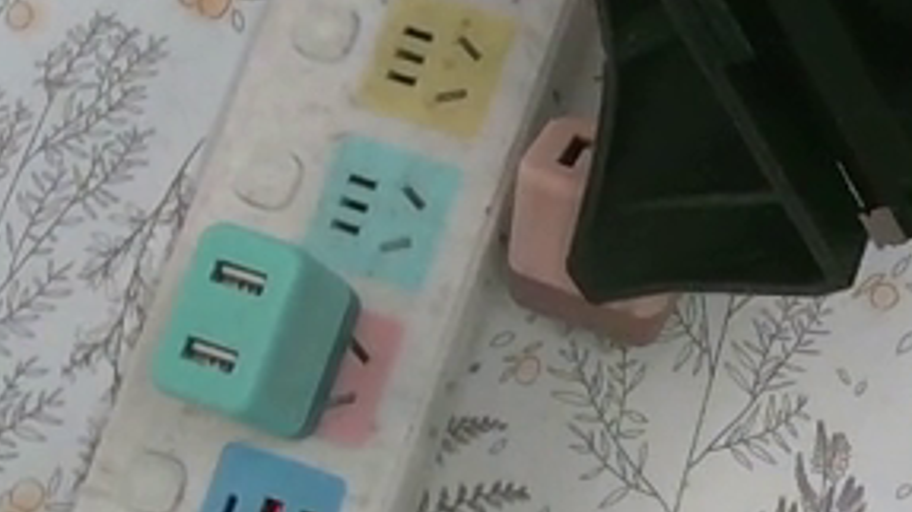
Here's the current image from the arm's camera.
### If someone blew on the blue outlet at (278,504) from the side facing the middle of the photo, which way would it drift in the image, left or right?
left

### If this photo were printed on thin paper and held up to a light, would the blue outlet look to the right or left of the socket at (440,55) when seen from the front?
left

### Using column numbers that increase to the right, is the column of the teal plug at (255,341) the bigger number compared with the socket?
no

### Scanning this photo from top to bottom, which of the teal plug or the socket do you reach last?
the teal plug

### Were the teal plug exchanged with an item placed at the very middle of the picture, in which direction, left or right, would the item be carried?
left

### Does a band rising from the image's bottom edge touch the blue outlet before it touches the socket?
yes

